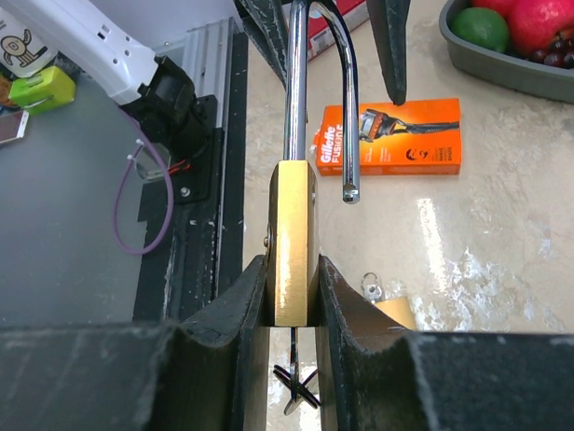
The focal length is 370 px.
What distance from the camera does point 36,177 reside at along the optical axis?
2.199ft

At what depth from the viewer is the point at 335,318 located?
0.083 meters

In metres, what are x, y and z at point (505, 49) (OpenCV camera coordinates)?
(0.277, -0.210, 0.453)

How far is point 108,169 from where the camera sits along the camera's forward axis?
2.039 ft

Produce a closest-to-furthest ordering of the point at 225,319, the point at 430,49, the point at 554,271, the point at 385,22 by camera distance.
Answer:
the point at 225,319 < the point at 385,22 < the point at 554,271 < the point at 430,49

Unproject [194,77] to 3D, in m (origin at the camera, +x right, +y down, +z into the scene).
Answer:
(-0.166, -0.247, 0.663)

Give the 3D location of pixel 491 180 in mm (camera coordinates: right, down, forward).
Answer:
(241, -41, 423)

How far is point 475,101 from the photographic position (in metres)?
0.475

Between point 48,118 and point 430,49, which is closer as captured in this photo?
point 430,49

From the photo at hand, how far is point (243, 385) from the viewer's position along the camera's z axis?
0.066 meters

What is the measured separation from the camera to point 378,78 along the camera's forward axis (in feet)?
1.769

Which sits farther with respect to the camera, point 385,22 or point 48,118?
point 48,118

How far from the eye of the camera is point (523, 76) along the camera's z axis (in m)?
0.425

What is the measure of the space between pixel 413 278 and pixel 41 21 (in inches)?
18.49

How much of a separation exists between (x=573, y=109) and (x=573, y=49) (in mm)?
68

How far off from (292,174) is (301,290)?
0.108 feet

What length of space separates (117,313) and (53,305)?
0.388 ft

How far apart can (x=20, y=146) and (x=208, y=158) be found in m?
0.442

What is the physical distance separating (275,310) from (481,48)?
47.1 cm

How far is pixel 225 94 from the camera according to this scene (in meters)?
0.625

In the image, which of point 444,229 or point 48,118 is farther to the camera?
point 48,118

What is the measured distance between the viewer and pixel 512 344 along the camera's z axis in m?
0.032

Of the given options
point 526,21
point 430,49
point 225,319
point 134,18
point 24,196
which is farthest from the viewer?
point 134,18
